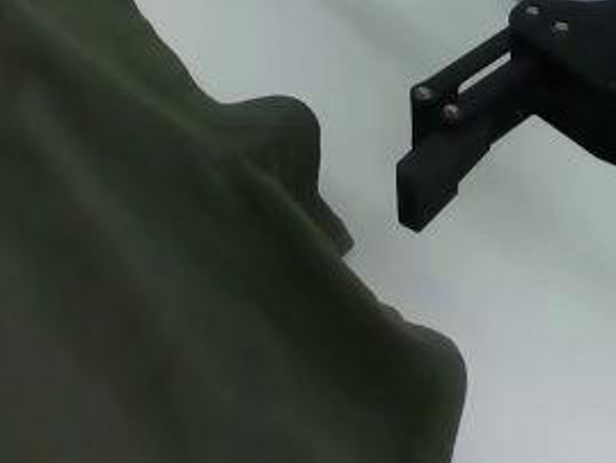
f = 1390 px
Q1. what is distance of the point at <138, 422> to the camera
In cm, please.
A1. 36.7 cm

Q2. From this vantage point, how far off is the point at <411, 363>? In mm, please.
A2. 424 mm

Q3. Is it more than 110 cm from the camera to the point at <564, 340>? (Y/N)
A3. N

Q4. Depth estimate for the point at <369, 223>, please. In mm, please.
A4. 515 mm

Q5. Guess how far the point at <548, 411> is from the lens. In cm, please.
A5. 48.9 cm

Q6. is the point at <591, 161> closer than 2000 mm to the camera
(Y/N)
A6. Y

